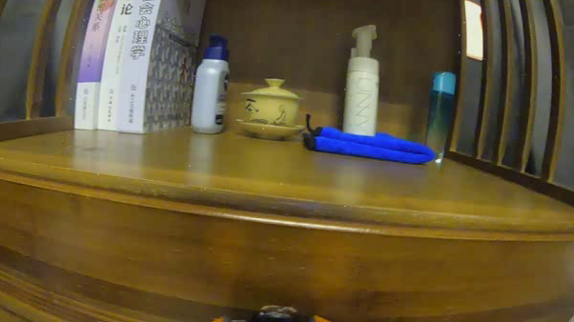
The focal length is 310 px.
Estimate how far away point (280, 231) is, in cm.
13.6
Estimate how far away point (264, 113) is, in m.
0.35
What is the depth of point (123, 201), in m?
0.14
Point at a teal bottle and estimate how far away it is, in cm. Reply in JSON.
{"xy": [440, 106], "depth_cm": 36.5}
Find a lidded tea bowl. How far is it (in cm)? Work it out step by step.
Pixel: (270, 108)
Edge pixels: (243, 109), (298, 109)
Span in the image = 298 - 243 = 55 px
True span ≈ 6.6 cm
Distance from the camera = focal length * true span / span in the image = 310 * 6.6 / 55 = 37.2 cm
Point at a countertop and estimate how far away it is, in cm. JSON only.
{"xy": [184, 172], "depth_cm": 16.5}
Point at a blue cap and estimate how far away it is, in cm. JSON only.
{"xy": [217, 50], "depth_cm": 33.9}
